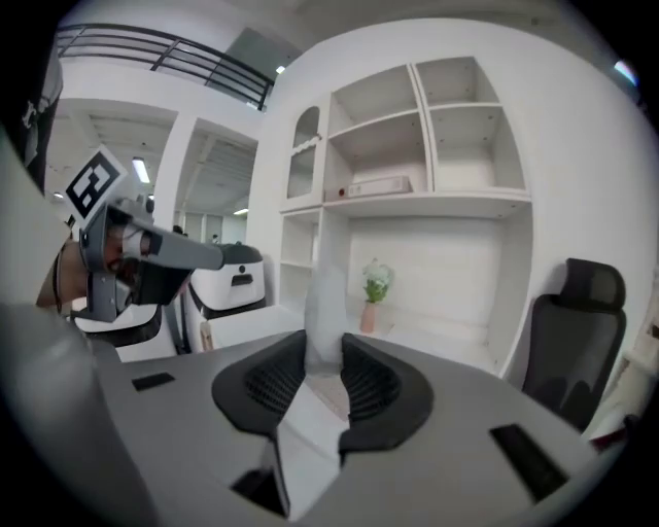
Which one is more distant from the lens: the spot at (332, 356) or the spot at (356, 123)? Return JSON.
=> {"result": "spot at (356, 123)"}
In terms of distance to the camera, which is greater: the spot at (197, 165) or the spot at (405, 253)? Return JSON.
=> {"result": "spot at (197, 165)"}
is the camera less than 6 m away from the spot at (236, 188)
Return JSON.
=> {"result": true}
